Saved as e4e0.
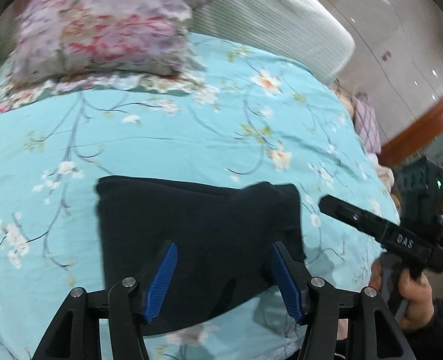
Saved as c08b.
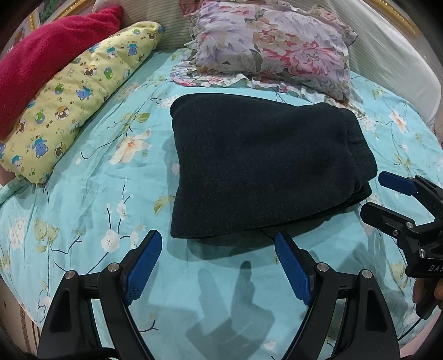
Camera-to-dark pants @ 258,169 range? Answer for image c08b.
About 13.6 cm
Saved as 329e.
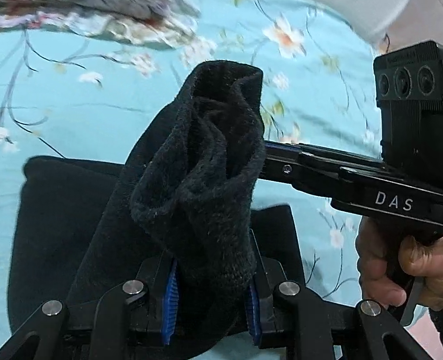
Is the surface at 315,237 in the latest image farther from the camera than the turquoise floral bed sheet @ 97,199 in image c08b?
Yep
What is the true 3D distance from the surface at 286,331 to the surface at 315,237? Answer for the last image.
About 27.0 cm
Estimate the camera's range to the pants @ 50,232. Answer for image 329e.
About 18.0 cm
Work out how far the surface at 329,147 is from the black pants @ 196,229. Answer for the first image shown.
About 44.2 cm
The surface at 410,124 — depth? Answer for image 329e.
About 14.0 cm
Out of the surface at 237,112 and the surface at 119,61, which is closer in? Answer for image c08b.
The surface at 237,112
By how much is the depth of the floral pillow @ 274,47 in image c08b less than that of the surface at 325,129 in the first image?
25.3 cm
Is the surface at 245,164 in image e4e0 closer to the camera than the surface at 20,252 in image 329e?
Nope
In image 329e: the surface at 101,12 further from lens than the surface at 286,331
Yep
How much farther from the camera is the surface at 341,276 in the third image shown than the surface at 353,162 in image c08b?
16.5 cm
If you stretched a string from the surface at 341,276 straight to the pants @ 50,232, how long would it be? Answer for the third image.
About 32.5 cm
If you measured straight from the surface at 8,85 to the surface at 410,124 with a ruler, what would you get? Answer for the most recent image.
About 36.7 cm
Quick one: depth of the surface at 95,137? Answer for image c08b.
About 24.1 cm
